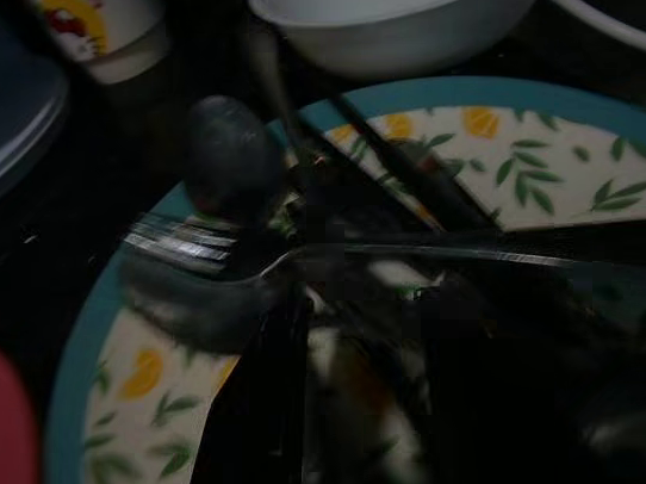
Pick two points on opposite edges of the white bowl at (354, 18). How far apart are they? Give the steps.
True span ≈ 11.7 cm
Opposite edges: (262, 18), (520, 18)
Span in pixels = 520 - 262 = 258 px
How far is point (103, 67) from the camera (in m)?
0.347
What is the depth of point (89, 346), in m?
0.169
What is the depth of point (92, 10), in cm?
31.1
